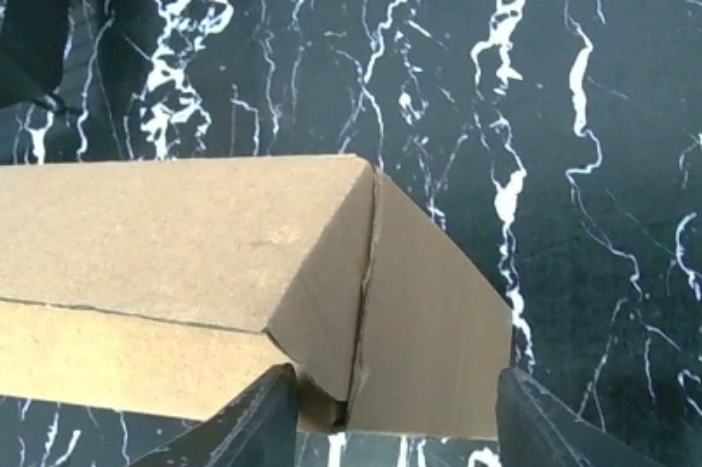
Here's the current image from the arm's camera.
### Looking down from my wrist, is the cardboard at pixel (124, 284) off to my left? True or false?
true

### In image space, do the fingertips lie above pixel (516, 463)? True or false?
true

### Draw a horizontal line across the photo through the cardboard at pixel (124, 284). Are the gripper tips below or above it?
below

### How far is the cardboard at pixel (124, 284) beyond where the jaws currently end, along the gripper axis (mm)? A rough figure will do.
approx. 32 millimeters

